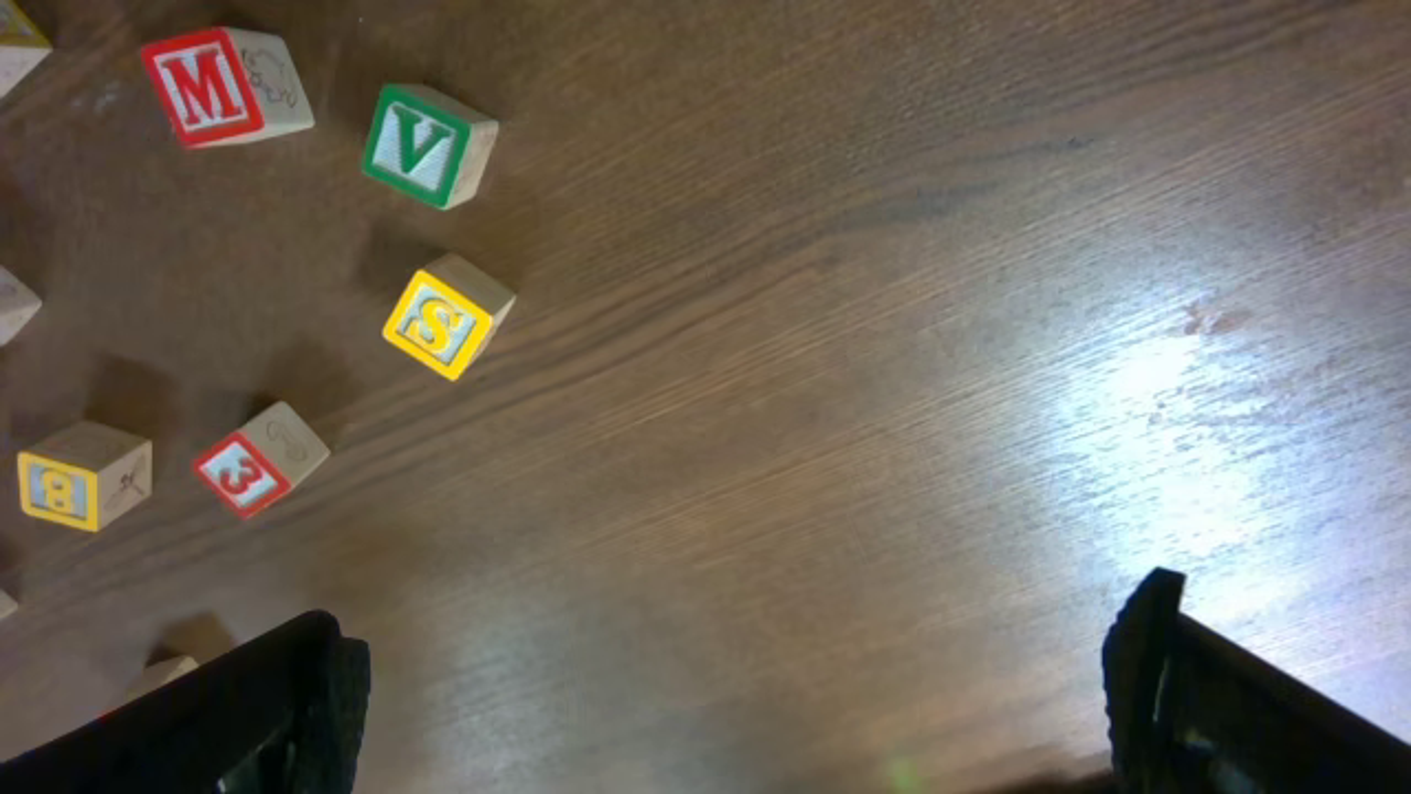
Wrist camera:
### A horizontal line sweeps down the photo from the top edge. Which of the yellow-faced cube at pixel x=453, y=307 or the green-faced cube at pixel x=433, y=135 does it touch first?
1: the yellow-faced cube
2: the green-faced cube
2

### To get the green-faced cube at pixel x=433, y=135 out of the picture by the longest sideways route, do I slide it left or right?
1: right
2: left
1

